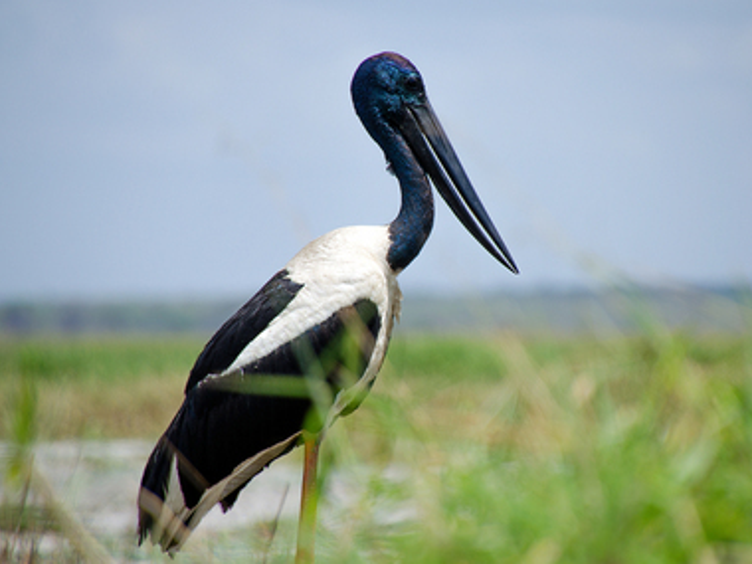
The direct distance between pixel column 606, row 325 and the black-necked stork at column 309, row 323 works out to 0.68 metres.
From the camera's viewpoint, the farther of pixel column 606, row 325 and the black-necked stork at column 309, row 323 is the black-necked stork at column 309, row 323.
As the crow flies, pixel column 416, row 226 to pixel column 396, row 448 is 0.83 metres.
